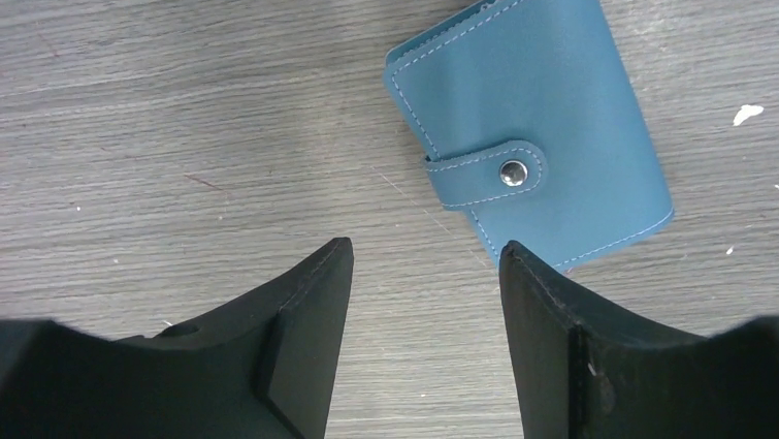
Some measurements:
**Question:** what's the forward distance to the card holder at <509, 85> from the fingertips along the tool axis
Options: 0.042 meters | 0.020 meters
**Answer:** 0.042 meters

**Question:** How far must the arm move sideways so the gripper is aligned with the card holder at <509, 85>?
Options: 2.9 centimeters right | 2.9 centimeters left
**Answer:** 2.9 centimeters right

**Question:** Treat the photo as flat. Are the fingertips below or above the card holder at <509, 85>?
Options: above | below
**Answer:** below

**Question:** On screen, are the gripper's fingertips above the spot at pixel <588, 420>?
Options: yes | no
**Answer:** yes

